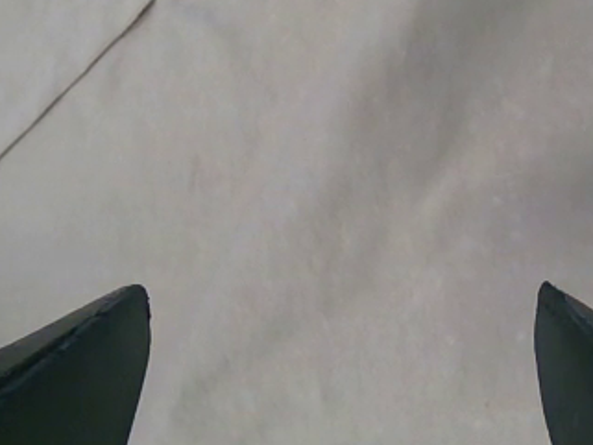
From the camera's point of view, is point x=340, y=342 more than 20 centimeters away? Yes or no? yes
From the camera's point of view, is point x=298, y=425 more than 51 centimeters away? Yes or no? no
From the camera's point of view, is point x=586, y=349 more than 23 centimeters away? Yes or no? no
